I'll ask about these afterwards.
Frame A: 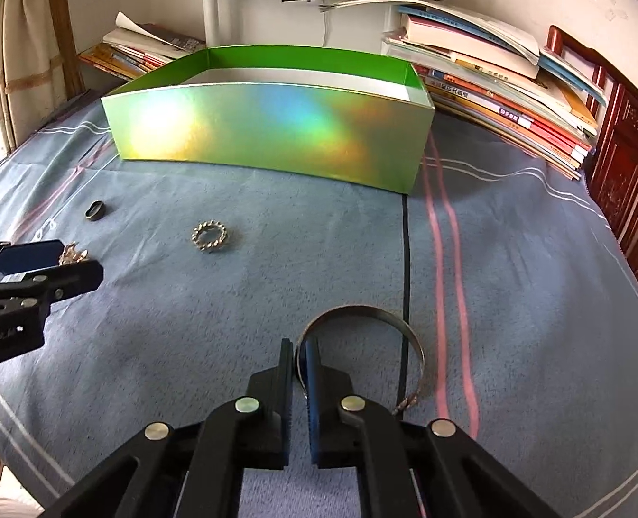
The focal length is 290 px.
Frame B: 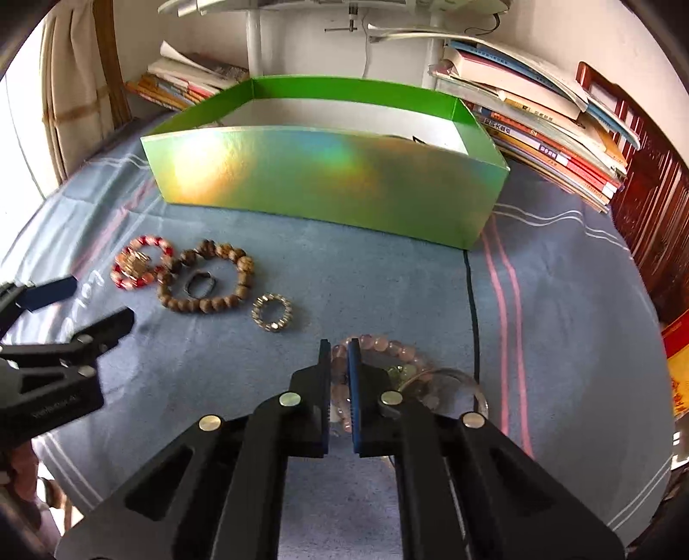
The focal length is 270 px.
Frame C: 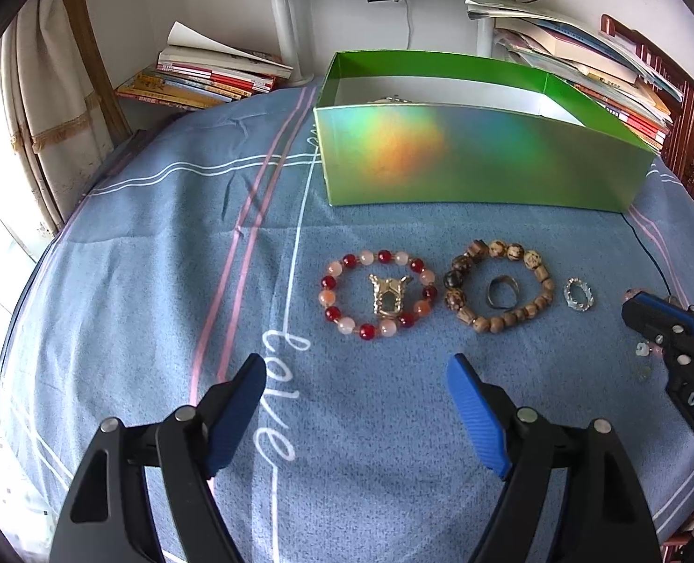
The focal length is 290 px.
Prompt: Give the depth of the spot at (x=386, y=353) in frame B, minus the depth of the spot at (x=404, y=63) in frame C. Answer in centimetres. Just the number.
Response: -12.3

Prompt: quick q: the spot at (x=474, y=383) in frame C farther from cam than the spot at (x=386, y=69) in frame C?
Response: no

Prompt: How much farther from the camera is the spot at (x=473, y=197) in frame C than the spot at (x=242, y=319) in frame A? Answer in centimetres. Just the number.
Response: 4.1

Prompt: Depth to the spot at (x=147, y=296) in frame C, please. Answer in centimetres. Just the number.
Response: 16.6

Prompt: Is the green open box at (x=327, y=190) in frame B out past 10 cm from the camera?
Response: yes

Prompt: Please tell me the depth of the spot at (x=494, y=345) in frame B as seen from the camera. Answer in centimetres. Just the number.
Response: 13.5

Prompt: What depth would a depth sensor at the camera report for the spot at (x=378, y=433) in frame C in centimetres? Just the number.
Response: 10.9

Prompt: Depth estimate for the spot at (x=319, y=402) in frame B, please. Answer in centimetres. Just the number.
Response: 7.7

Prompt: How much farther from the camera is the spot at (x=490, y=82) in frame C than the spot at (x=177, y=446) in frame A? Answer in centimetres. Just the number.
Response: 19.6

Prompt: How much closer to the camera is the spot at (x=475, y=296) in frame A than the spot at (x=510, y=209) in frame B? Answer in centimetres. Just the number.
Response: 6.2

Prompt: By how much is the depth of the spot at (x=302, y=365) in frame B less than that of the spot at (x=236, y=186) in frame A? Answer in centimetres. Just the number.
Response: 7.8

